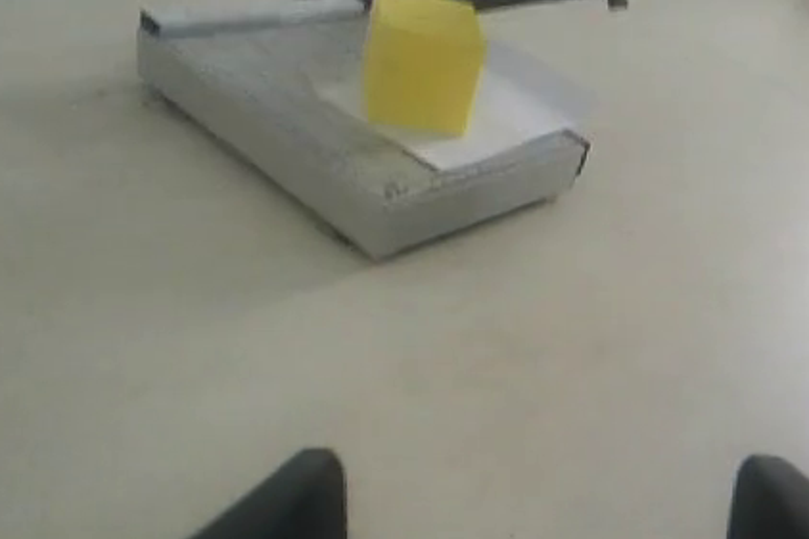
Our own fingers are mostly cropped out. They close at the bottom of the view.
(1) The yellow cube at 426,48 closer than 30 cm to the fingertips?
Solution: no
